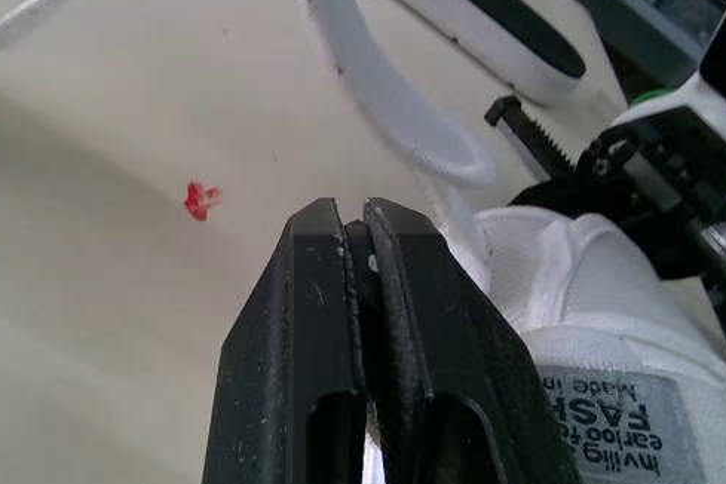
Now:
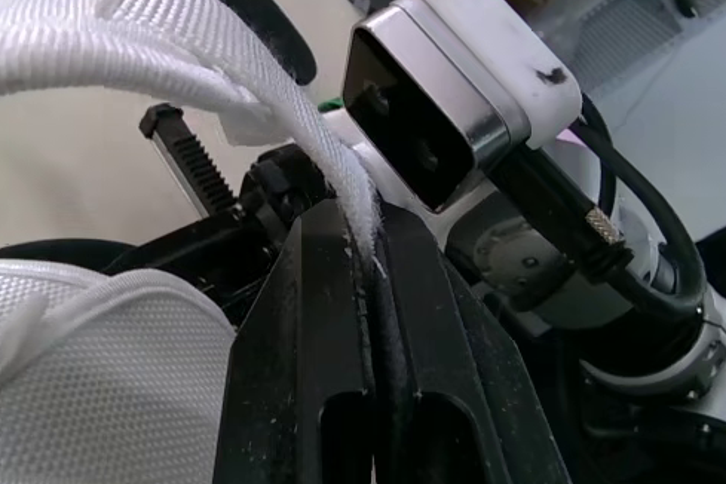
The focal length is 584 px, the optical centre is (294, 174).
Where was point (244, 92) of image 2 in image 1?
moved
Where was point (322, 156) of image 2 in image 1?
moved
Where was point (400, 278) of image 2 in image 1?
on the gripper
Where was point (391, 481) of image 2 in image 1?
on the gripper
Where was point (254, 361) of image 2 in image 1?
on the gripper
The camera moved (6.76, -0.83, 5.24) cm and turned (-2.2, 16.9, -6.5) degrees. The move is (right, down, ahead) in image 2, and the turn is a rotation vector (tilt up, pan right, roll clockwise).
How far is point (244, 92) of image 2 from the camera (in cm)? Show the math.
Same point in image 1: it moved, so can't triangulate
Estimated depth ≈ 7.0 cm
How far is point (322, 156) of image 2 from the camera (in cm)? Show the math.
Same point in image 1: it moved, so can't triangulate
Estimated depth ≈ 7.6 cm
